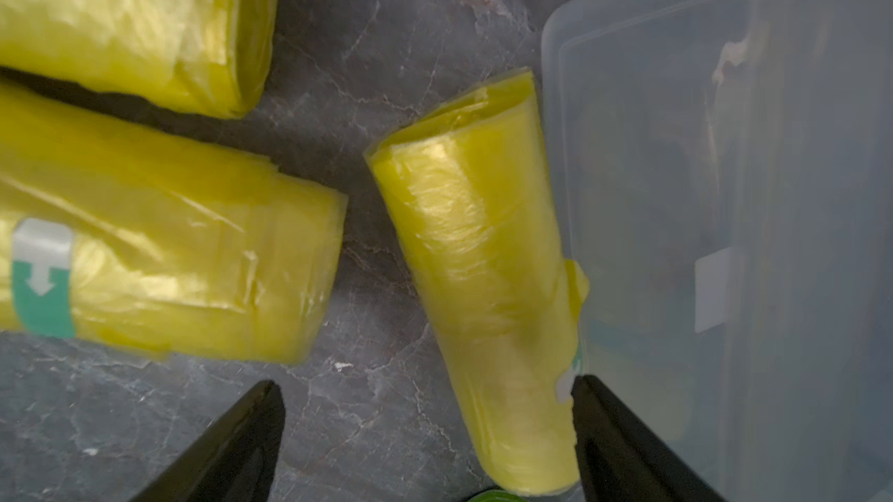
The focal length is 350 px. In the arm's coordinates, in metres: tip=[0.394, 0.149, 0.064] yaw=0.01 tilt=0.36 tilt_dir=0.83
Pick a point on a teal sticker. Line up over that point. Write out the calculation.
Teal sticker: at (41, 240)
Going straight down, the gripper lands at: (393, 307)
Offset right in the image ≈ -0.083 m
Offset up in the image ≈ 0.047 m
Image right, in the arm's axes = (cos(yaw), sin(yaw)) = (cos(0.01), sin(0.01)) = (1.000, 0.010)
Image up, in the arm's axes = (-sin(yaw), cos(yaw)) = (-0.010, 1.000)
Move = offset right × image right + offset up × image up = -0.083 × (1.000, 0.010) + 0.047 × (-0.010, 1.000) = (-0.083, 0.046) m
New position = tip + move = (0.394, 0.149) + (-0.083, 0.046) = (0.311, 0.195) m
Length of the move = √((-0.083)² + 0.046²) = 0.095 m
Lined up already (within 0.02 m)? 0.095 ≥ 0.02, so no
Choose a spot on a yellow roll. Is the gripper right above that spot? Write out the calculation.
Yellow roll: at (461, 168)
Going straight down, the gripper lands at: (393, 307)
Offset right in the image ≈ 0.010 m
Offset up in the image ≈ 0.060 m
Image right, in the arm's axes = (cos(yaw), sin(yaw)) = (cos(0.01), sin(0.01)) = (1.000, 0.010)
Image up, in the arm's axes = (-sin(yaw), cos(yaw)) = (-0.010, 1.000)
Move = offset right × image right + offset up × image up = 0.010 × (1.000, 0.010) + 0.060 × (-0.010, 1.000) = (0.009, 0.060) m
New position = tip + move = (0.394, 0.149) + (0.009, 0.060) = (0.403, 0.209) m
Length of the move = √(0.009² + 0.060²) = 0.061 m
Lined up (within 0.02 m)? 0.061 ≥ 0.02, so no
